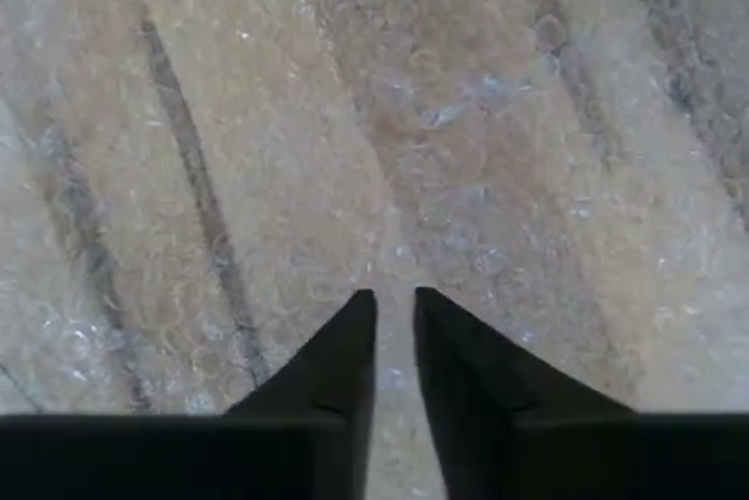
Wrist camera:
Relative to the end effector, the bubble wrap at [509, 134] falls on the right.
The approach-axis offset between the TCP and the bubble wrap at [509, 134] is five centimetres.
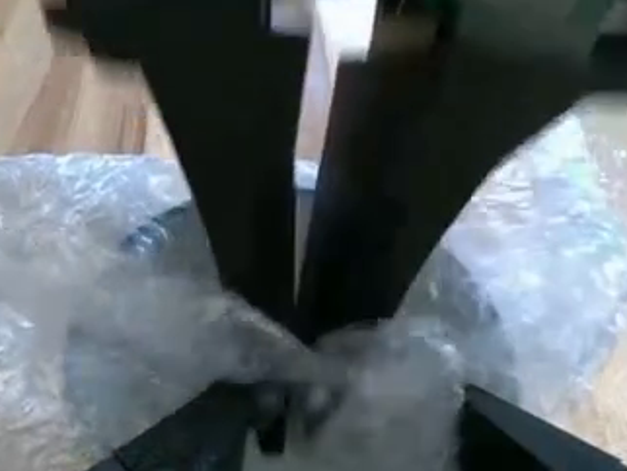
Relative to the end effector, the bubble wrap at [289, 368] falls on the left.
